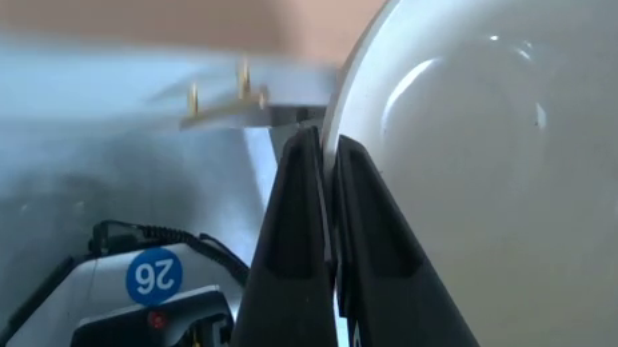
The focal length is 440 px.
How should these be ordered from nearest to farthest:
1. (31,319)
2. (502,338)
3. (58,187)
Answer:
(502,338), (31,319), (58,187)

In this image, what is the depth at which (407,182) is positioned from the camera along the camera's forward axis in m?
0.172

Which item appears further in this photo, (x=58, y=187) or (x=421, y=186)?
(x=58, y=187)

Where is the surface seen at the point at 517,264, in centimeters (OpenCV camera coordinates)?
(8.4, 3.7, 17.7)

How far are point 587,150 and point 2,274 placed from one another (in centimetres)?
93.7

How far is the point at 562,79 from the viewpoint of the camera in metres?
0.170

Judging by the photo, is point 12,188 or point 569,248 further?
point 12,188

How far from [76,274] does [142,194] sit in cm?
31.0

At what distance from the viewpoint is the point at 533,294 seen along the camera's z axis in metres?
0.172

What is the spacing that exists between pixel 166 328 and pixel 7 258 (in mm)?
337

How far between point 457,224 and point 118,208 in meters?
0.879

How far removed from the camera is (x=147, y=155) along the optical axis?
0.955 m

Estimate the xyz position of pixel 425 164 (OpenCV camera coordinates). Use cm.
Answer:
(4.6, -0.4, 17.4)

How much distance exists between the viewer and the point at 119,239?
2.384ft

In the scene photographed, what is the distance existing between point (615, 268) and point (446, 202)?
0.065m

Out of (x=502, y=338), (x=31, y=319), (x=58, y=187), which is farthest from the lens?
(x=58, y=187)

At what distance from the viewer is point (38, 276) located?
81.7 centimetres

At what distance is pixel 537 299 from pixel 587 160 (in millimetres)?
58

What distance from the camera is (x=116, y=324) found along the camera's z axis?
0.697m

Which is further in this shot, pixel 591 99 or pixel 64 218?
pixel 64 218

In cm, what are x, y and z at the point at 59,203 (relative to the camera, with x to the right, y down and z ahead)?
(-49.7, 6.0, 84.2)

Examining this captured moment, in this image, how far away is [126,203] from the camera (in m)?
0.928

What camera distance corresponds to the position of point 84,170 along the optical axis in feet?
2.859
